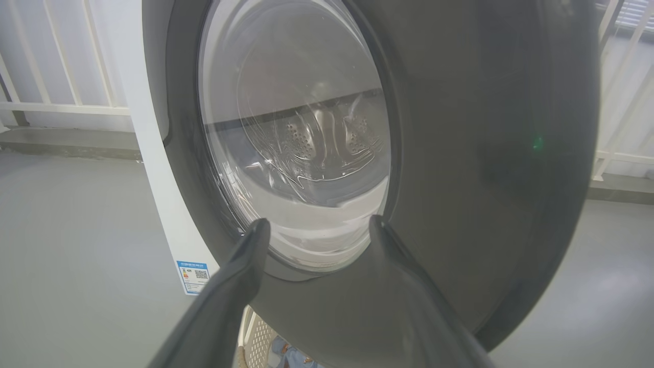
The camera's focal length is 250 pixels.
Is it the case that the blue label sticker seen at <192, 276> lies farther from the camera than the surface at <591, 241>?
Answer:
No.
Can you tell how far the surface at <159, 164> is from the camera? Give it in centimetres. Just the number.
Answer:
39
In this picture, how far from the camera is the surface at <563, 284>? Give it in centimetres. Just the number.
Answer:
68
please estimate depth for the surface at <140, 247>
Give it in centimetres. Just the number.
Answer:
69
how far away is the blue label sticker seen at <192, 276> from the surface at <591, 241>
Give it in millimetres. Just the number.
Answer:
1279
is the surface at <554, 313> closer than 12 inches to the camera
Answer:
No.
